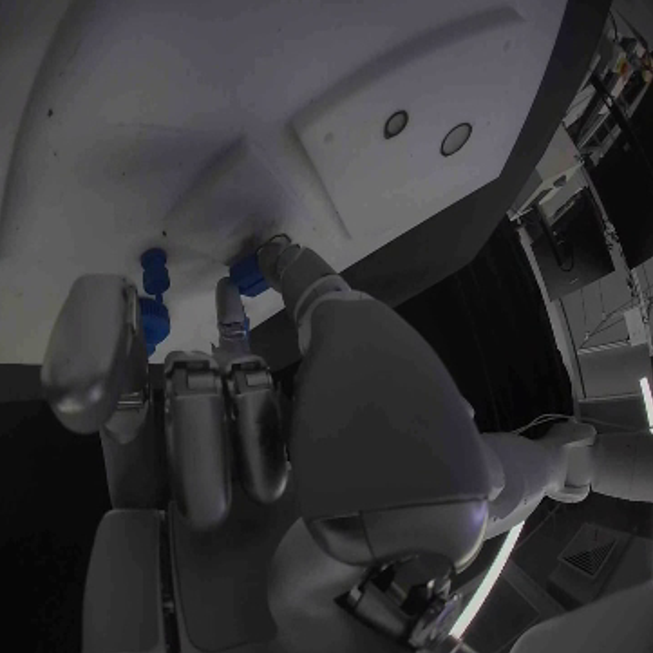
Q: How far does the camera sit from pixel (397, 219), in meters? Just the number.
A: 0.186
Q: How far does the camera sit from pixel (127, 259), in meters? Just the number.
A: 0.094
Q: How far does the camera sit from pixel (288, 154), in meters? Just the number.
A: 0.096
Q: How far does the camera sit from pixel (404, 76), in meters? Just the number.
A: 0.074
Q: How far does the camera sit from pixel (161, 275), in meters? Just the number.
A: 0.100
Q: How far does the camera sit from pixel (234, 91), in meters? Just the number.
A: 0.062
